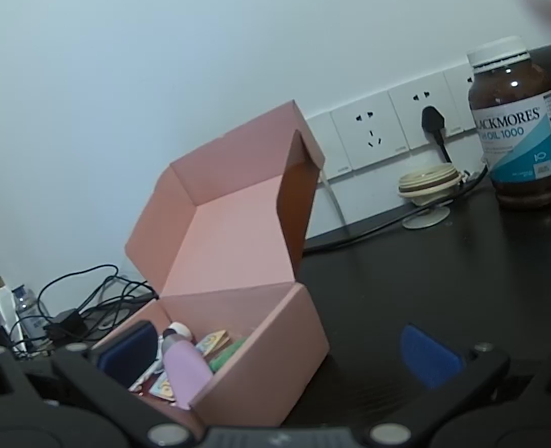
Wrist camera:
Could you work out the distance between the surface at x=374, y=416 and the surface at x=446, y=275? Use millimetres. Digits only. 149
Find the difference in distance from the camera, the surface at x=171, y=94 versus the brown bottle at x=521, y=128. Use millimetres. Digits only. 264
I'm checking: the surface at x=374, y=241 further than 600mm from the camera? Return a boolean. false
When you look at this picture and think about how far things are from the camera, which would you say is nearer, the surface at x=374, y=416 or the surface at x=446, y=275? surface at x=374, y=416
